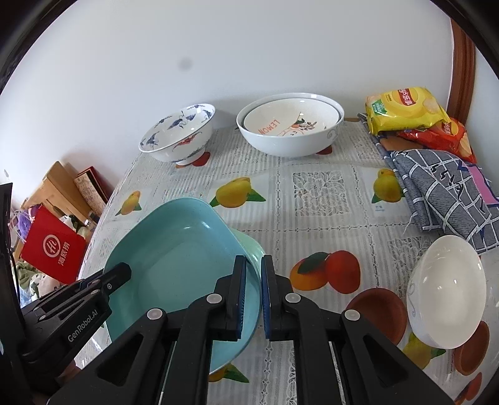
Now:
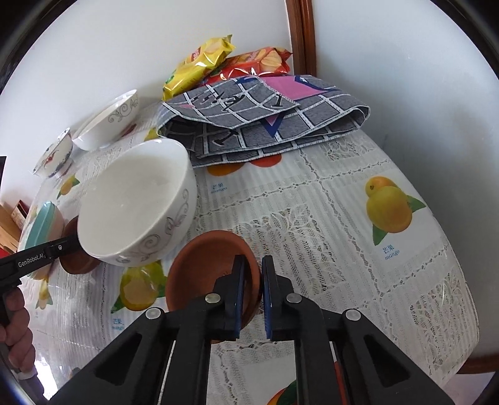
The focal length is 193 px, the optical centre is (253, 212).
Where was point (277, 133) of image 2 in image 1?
[483, 239]
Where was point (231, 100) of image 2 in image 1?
[458, 187]
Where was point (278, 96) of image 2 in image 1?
[481, 198]
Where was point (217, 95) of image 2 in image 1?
[450, 176]
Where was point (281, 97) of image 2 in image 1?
[482, 201]
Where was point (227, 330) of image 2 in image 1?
on the gripper
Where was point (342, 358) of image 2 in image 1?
on the gripper
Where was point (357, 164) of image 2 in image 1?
out of view
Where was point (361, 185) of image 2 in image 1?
out of view
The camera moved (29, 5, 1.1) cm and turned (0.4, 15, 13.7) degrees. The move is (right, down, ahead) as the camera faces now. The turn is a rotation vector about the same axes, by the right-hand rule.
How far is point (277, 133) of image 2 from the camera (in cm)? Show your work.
Same point in image 1: (483, 239)
Lens distortion: too large to triangulate
Estimated depth ≈ 20.0 cm
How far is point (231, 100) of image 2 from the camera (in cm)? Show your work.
Same point in image 1: (458, 187)
Lens distortion: too large to triangulate
Estimated depth ≈ 23.9 cm
